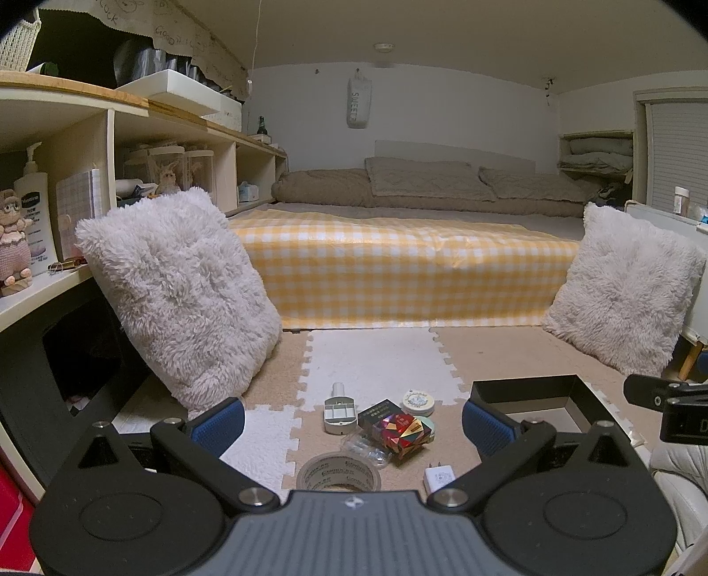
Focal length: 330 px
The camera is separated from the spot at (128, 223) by fifteen inches.
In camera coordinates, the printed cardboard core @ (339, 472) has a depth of fourteen inches.
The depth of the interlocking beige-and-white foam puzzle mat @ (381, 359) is twenty-five inches.
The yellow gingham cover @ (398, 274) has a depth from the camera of twenty-eight inches.
